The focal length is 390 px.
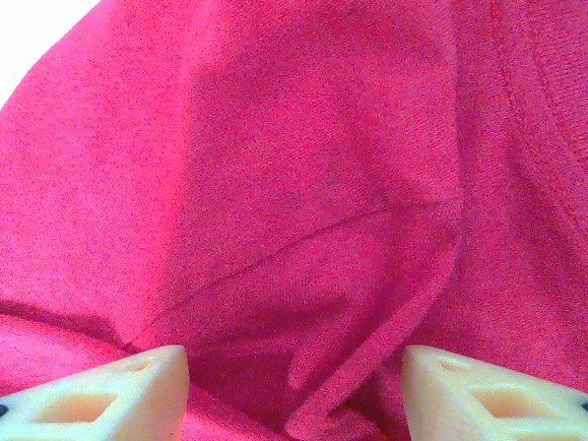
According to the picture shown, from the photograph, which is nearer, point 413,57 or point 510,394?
point 510,394

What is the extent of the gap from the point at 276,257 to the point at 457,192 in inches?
1.93

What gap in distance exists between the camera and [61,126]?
106mm

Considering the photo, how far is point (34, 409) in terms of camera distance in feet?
0.207

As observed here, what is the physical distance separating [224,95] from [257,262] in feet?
0.144

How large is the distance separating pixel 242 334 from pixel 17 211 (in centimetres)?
7.4

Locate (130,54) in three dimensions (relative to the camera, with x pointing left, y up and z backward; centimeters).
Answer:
(4.3, 4.4, -10.2)

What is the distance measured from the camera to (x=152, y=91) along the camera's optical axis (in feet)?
0.337

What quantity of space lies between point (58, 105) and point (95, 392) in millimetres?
77

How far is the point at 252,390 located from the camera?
107 mm

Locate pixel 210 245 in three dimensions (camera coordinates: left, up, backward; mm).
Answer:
(22, -7, -104)

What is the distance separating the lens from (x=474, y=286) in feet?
0.328

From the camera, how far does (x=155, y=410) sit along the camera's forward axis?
0.073 m

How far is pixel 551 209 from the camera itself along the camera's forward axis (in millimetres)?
94

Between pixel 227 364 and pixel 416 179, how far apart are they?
0.235 ft

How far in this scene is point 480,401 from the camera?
0.229 ft

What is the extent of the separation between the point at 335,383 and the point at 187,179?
66mm

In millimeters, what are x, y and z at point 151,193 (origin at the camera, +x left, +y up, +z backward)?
(39, 7, -106)

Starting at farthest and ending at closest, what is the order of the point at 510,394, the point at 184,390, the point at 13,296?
the point at 13,296, the point at 184,390, the point at 510,394

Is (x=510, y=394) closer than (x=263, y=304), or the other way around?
(x=510, y=394)

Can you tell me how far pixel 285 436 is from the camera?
104 mm

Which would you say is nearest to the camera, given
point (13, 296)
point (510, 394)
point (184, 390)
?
point (510, 394)
